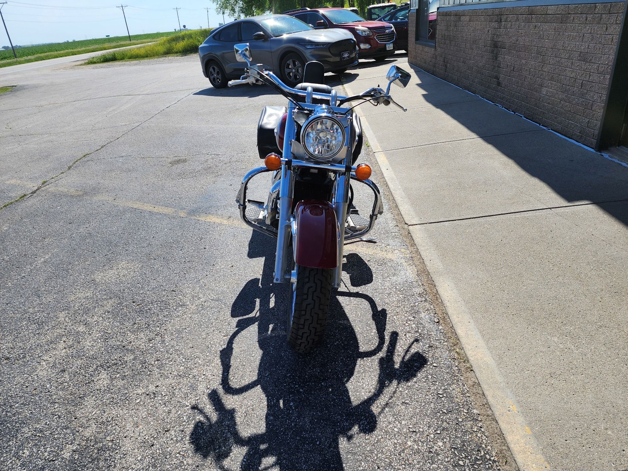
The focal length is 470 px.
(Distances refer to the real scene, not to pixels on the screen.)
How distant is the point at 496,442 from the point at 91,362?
99.2 inches

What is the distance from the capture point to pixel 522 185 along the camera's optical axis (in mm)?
5031

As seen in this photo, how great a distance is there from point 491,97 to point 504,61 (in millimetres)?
777

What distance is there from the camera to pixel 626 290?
3234 mm

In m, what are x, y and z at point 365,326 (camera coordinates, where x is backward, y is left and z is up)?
(-3.29, -0.36, -0.63)

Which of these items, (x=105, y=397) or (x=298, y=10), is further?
(x=298, y=10)

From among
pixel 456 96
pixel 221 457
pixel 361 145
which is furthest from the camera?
pixel 456 96

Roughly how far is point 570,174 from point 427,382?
3538 mm

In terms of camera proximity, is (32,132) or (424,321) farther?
(32,132)

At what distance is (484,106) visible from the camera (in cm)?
829

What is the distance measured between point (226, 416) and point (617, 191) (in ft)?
13.9

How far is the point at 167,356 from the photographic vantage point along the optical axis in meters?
3.13

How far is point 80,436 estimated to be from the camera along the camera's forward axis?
8.36 ft

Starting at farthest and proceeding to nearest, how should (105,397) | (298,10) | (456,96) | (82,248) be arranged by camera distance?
(298,10) → (456,96) → (82,248) → (105,397)

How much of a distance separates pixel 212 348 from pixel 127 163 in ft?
17.3

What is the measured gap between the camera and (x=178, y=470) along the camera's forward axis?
2.30 meters

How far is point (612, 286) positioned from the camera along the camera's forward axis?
10.8 ft

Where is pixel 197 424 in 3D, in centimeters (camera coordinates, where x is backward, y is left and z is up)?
(-256, 64, -103)

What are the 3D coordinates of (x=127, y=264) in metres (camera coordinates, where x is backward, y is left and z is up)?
(-4.36, 1.73, -0.27)

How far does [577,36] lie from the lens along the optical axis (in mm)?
5840

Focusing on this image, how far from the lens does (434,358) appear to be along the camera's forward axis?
292 centimetres

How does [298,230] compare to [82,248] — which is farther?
[82,248]

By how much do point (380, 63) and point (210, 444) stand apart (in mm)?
14796
